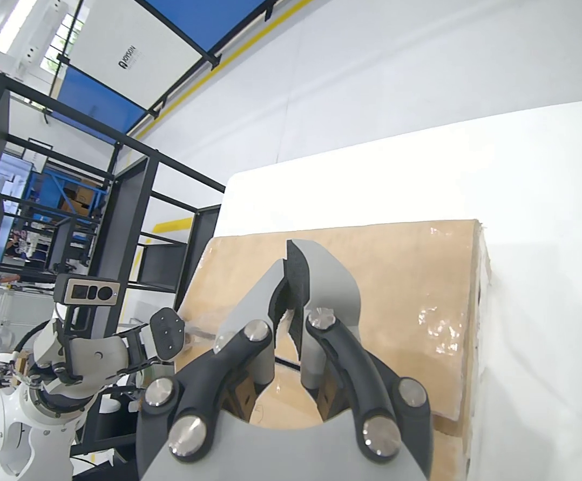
How far does the camera sit from pixel (289,53) in centimeters? Roughly is fine. -> 185 cm
How far does the camera sit from pixel (245,82) in centimeters? Roughly is fine. -> 213 cm
How far does the camera sit from pixel (573,383) in centimeters? Roughly is fine. -> 21 cm
How far does the camera sit from pixel (422,279) in centimeters? Roughly is fine. -> 17 cm
How far does the camera sit from pixel (361,398) in centimeters? Roughly is fine. -> 6 cm
